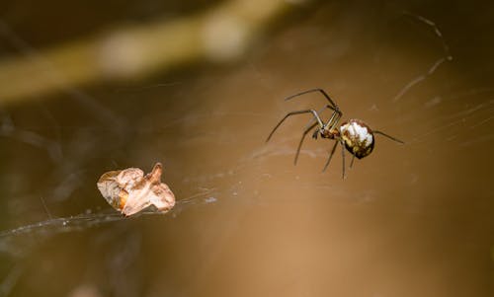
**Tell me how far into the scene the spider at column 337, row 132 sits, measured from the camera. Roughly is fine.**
8 centimeters

